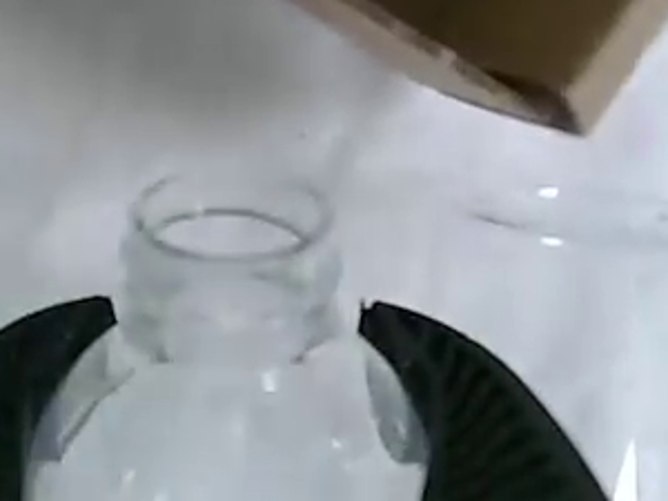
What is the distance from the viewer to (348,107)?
0.486ft

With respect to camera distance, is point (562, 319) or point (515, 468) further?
point (562, 319)

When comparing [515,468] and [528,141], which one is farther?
[528,141]

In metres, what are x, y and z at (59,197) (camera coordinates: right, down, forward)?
(-0.040, -0.008, 0.144)

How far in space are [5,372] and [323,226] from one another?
0.055 meters

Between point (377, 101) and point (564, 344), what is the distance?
0.048 metres

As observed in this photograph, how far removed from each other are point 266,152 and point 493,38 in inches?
1.52

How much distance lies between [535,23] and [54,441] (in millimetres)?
72

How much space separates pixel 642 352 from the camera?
6.40 inches

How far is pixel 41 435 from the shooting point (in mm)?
107

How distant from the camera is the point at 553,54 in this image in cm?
10.8

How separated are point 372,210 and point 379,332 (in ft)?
0.101

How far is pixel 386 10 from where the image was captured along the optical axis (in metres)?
0.146

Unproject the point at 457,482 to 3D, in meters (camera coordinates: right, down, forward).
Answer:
(0.012, 0.023, 0.100)

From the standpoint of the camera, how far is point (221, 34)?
14.3 cm

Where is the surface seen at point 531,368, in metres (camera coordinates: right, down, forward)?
(0.031, 0.018, 0.161)

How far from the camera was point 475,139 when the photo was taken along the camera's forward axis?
152 mm

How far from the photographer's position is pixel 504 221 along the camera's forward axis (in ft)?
0.509

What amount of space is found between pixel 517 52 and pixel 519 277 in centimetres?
4.9

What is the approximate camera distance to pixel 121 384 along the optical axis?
117 millimetres
